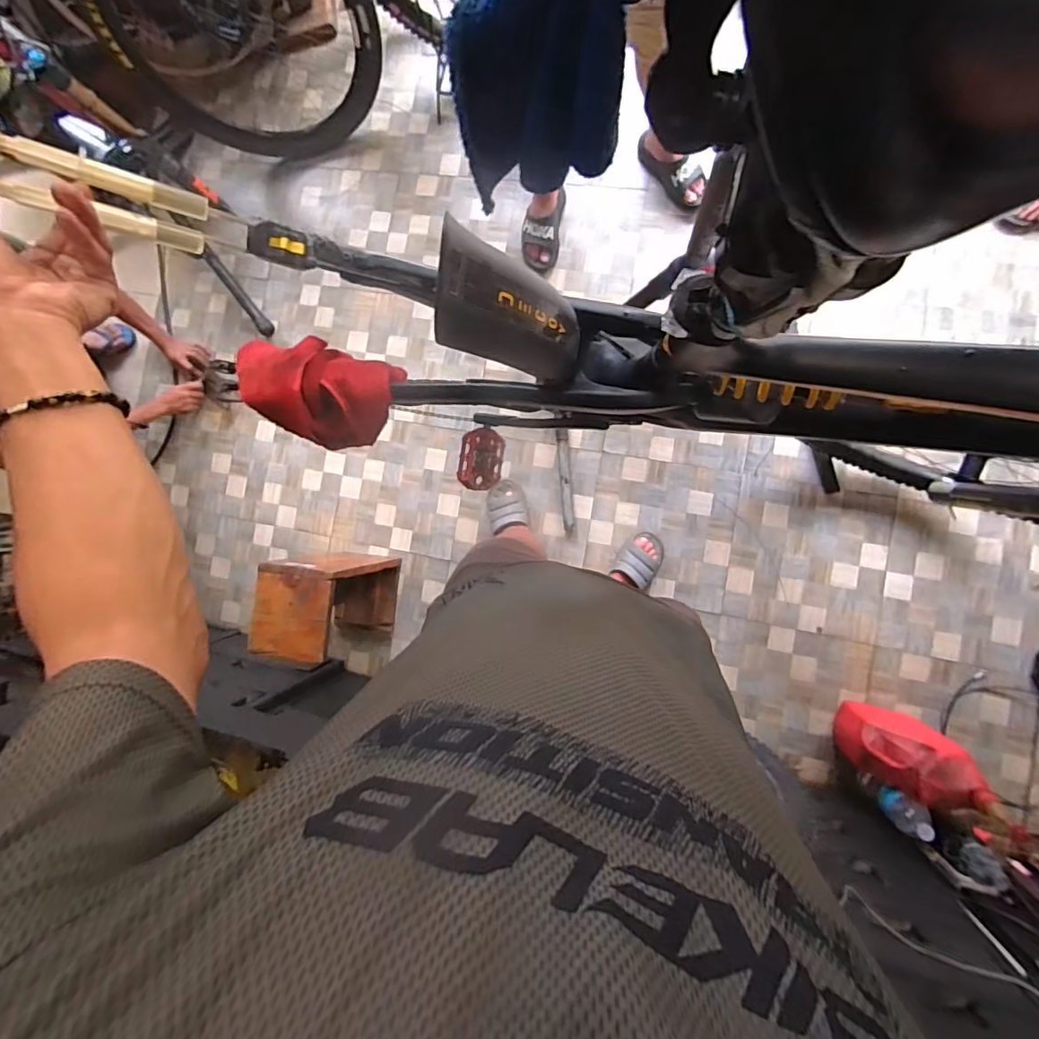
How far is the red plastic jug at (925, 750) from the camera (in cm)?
123.1
